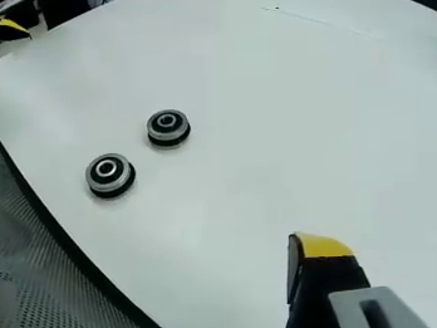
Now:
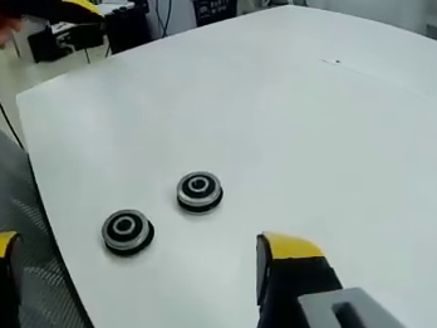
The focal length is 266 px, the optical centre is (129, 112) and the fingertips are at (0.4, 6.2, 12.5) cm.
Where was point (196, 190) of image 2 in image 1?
[165, 125]
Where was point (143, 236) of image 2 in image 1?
[126, 177]
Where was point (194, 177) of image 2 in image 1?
[161, 115]
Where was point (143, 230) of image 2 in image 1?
[125, 171]
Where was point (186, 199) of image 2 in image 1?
[156, 134]
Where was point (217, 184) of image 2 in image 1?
[184, 119]
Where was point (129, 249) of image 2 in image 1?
[115, 190]
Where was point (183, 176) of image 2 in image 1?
[152, 115]
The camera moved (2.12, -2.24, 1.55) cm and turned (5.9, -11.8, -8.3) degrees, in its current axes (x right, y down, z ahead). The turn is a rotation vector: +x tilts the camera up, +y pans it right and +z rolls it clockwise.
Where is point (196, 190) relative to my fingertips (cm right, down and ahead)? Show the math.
In image 1: (165, 125)
Lens distortion: too large to triangulate
Depth by eye ~ 23.0 cm
Right of the camera ~ 6.1 cm
Down from the camera ~ 7.1 cm
From the fingertips = (right, down, depth) - fingertips = (6.1, 7.1, 23.0) - (0.4, 6.2, 12.5) = (5.7, 0.9, 10.5) cm
Is that point where the fingertips would close? no
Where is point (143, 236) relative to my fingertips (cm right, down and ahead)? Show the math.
In image 1: (126, 177)
Lens distortion: too large to triangulate
Depth by eye ~ 20.4 cm
Right of the camera ~ 1.2 cm
Down from the camera ~ 10.3 cm
From the fingertips = (right, down, depth) - fingertips = (1.2, 10.3, 20.4) - (0.4, 6.2, 12.5) = (0.8, 4.1, 7.9) cm
Is that point where the fingertips would close? no
